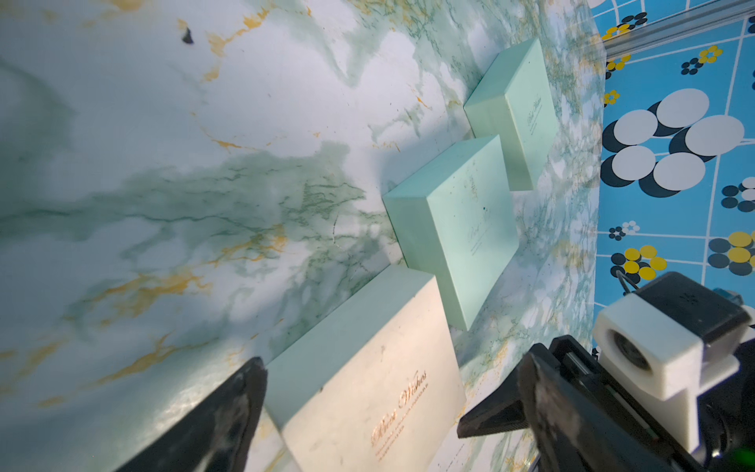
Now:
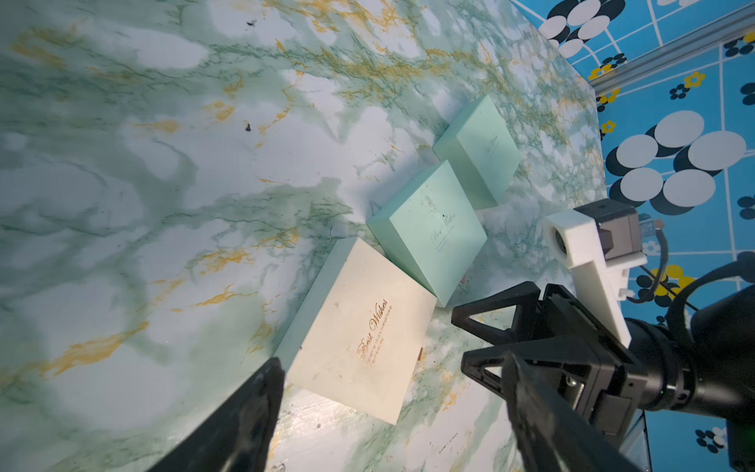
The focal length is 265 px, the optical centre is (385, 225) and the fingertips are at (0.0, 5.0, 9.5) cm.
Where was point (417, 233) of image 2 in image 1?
[453, 227]
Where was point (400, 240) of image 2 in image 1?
[436, 242]
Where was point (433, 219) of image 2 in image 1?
[473, 211]
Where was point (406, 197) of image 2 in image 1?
[443, 177]
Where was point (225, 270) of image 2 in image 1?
[155, 310]
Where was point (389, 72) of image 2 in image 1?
out of view
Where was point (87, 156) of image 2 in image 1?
out of view
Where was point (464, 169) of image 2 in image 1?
[503, 140]
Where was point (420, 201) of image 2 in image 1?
[463, 183]
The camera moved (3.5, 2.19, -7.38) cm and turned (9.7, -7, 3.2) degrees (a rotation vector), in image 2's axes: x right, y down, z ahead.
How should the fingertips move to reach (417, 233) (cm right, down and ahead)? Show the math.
Same point in image 1: (453, 227)
Lens distortion: small
Corrected for the turn = (453, 227) rotated by (-9.7, 7, -3.2) degrees = (491, 268)
Shift in x = 491 - 417 = 74 px
Pixels from centre = 491 - 385 = 106 px
Depth = (focal length * move right - pixels from centre * move ahead) / shift = (265 * 3.5 - 106 * (-7.38)) / 74 = (927.5 - (-782.28)) / 74 = 1709.78 / 74 = 23.1 cm
Right of the camera = (x - centre x) * depth / focal length = (417 - 385) * 23.1 / 265 = 2.8 cm
Down from the camera = (y - centre y) * depth / focal length = (233 - 225) * 23.1 / 265 = 0.7 cm
From the fingertips = (right, down, depth) - fingertips = (2.8, 0.7, 23.1) - (0.0, 5.0, 9.5) = (2.8, -4.3, 13.6) cm
Between the fingers? no
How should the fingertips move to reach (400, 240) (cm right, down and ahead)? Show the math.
Same point in image 1: (436, 242)
Lens distortion: small
Corrected for the turn = (436, 242) rotated by (-9.7, 7, -3.2) degrees = (475, 285)
Shift in x = 475 - 400 = 75 px
Pixels from centre = 475 - 385 = 90 px
Depth = (focal length * move right - pixels from centre * move ahead) / shift = (265 * 3.5 - 90 * (-7.38)) / 75 = (927.5 - (-664.2)) / 75 = 1591.7 / 75 = 21.2 cm
Right of the camera = (x - centre x) * depth / focal length = (400 - 385) * 21.2 / 265 = 1.2 cm
Down from the camera = (y - centre y) * depth / focal length = (240 - 225) * 21.2 / 265 = 1.2 cm
From the fingertips = (right, down, depth) - fingertips = (1.2, 1.2, 21.2) - (0.0, 5.0, 9.5) = (1.2, -3.8, 11.7) cm
Between the fingers? no
